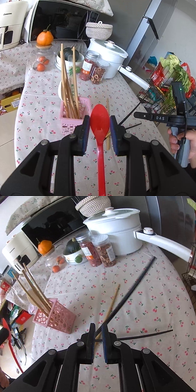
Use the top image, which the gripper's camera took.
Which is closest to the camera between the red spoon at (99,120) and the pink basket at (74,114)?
the red spoon
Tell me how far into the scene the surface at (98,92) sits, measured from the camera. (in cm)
~43 centimetres
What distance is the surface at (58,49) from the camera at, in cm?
~53 centimetres
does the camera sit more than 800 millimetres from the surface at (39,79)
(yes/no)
no
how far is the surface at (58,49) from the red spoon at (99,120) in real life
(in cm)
~61 centimetres
